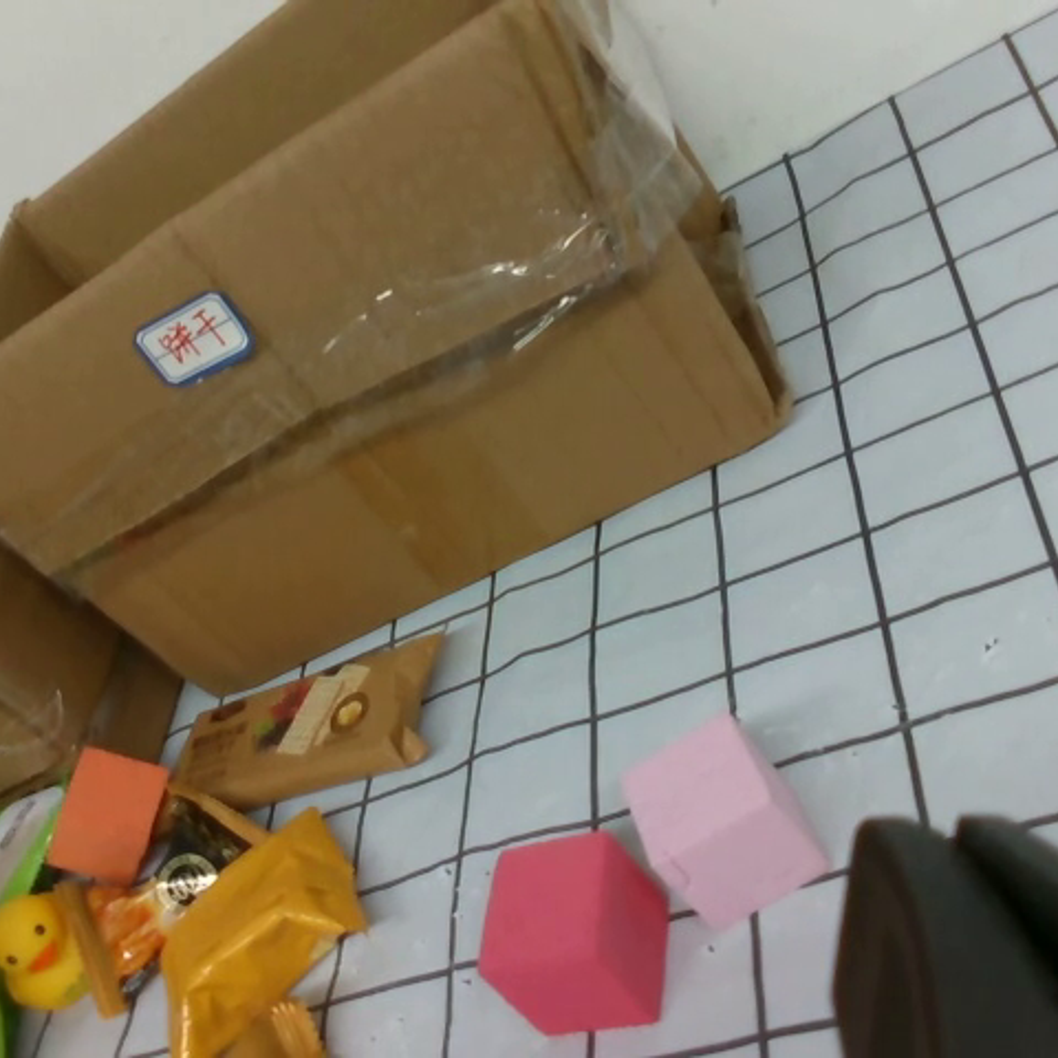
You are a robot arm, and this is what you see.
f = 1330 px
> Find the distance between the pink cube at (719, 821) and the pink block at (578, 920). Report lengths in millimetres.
I get 44 mm.
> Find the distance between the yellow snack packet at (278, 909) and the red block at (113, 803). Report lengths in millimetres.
I get 129 mm.
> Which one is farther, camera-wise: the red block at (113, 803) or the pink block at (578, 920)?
My answer is the red block.
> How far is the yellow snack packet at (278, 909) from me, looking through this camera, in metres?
Depth: 0.43 m.
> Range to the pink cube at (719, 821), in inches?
Around 13 in.
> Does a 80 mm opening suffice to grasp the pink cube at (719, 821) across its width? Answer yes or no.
Yes
